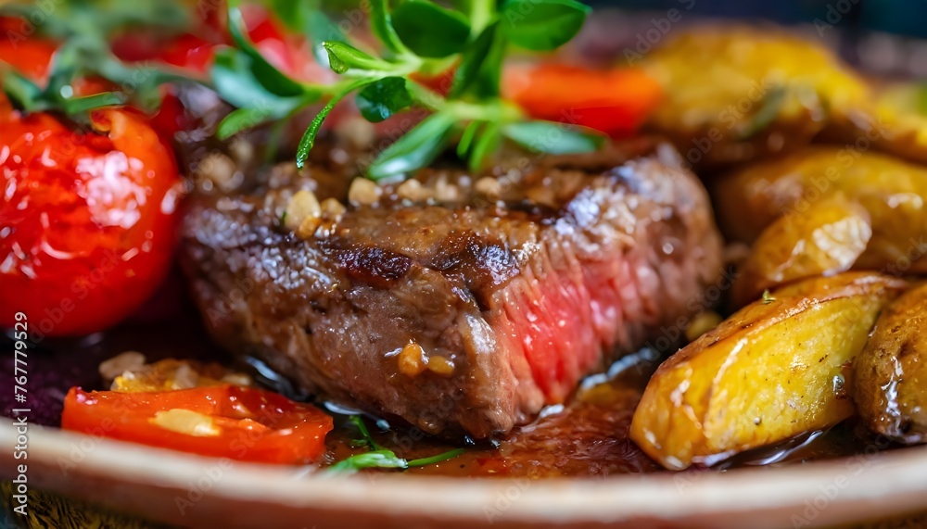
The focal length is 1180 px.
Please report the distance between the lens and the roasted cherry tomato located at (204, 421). about 17.8 cm
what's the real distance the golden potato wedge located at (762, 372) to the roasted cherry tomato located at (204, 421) about 8.5 cm
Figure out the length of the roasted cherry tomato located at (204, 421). about 4.0 cm
